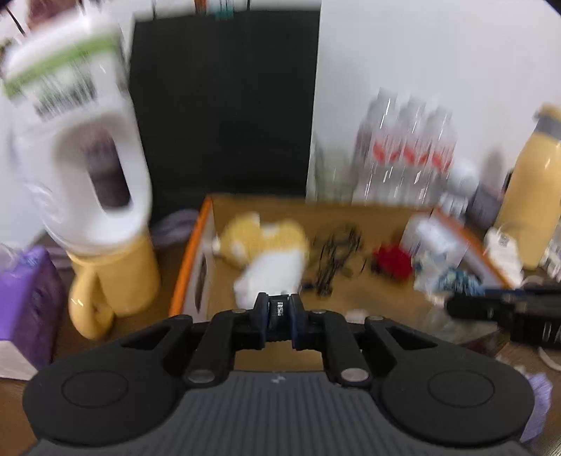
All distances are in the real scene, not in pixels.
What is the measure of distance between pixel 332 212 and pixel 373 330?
0.26 m

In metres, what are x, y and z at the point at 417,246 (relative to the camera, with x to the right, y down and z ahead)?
(0.177, 0.015, 0.304)

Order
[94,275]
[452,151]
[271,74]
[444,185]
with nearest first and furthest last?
[94,275] → [271,74] → [452,151] → [444,185]

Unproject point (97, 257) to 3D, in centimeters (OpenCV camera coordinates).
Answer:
(-16.5, 2.0, 19.7)

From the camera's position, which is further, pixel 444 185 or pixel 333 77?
pixel 444 185

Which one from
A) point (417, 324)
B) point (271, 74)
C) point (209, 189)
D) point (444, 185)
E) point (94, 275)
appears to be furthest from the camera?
point (444, 185)

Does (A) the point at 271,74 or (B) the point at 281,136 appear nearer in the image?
(A) the point at 271,74

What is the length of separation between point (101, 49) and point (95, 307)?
0.695ft

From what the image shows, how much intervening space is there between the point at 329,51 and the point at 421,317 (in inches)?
16.19

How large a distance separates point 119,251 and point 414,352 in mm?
236

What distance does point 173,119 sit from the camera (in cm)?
30.1

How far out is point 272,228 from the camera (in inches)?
11.36

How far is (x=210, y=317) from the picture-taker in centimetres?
24.3

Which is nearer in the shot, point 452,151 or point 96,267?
point 96,267

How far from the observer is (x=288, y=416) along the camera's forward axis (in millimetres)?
47

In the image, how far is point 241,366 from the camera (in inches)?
8.02

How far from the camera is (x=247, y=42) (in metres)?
0.26

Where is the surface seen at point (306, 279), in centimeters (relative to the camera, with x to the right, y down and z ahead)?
(3.2, 5.0, 29.7)

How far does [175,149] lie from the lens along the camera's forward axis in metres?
0.32

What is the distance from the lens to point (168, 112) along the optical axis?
295 mm

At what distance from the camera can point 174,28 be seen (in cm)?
23.8

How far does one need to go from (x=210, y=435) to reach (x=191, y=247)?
0.20 metres

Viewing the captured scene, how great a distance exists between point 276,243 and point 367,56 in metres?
0.35
